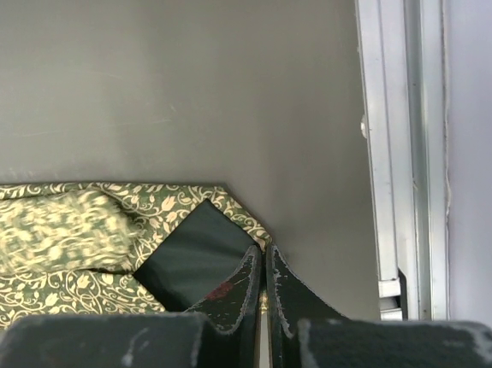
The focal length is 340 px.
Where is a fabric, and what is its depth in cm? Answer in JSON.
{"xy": [77, 230], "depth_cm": 14.6}
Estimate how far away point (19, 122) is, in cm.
14.2
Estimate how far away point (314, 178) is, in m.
0.152
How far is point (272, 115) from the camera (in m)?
0.143
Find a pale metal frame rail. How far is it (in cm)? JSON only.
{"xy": [402, 37], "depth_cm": 16.2}
